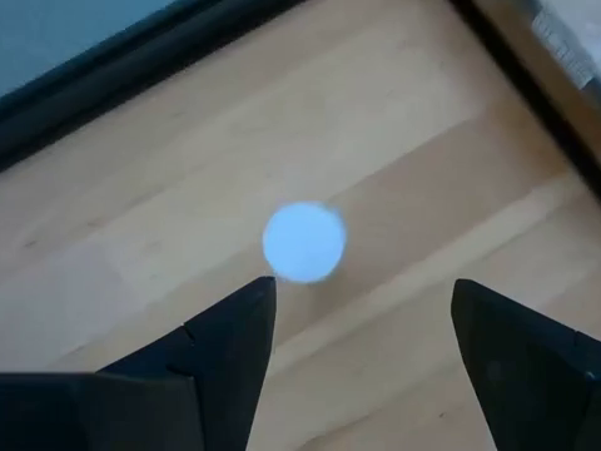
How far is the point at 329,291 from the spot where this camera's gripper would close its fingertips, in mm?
81

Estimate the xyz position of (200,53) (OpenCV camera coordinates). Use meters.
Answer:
(-0.051, -0.088, 0.212)

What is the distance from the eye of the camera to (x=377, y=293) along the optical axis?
186mm

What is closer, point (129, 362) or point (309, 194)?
point (129, 362)

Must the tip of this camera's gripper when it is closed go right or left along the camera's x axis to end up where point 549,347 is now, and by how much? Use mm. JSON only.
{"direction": "right", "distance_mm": 23}

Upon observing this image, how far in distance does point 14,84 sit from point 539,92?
0.267m

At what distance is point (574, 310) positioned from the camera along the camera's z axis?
0.570 ft

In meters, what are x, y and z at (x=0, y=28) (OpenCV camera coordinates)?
(-0.163, -0.108, 0.233)

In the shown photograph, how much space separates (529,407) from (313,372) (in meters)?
0.124

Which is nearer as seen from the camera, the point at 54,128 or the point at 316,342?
the point at 316,342

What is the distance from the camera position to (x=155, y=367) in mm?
63

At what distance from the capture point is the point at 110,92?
0.208 metres

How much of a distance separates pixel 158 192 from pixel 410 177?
0.408 ft

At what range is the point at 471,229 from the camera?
0.186 metres

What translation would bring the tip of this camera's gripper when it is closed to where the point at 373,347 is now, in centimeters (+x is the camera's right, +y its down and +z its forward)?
(1.5, 3.6, 7.4)

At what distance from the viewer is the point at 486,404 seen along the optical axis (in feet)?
0.278

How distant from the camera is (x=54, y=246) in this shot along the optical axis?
0.684 feet

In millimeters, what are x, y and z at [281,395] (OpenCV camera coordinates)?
(-9, 77, 183)

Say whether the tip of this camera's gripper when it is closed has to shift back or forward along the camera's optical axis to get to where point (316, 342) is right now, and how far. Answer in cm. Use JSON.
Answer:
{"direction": "forward", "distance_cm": 7.7}

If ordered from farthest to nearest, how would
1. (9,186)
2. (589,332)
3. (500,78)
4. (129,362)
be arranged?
(9,186), (500,78), (589,332), (129,362)

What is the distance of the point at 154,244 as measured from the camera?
20.3cm

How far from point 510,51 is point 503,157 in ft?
0.182

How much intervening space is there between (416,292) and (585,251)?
8.1 cm

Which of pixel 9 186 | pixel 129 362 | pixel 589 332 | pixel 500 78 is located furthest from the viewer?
pixel 9 186

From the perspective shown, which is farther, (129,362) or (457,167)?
(457,167)

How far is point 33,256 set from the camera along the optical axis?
0.686 feet

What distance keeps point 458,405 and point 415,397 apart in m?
0.019
